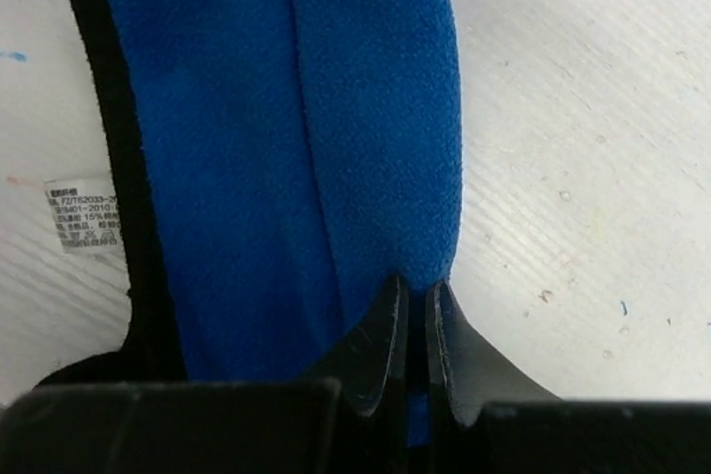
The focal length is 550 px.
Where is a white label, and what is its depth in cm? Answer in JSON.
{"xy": [85, 213], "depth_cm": 15.9}
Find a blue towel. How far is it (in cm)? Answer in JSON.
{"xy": [230, 134], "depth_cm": 16.2}
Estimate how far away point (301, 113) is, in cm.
15.9
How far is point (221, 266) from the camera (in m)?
0.17
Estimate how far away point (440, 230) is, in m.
0.15
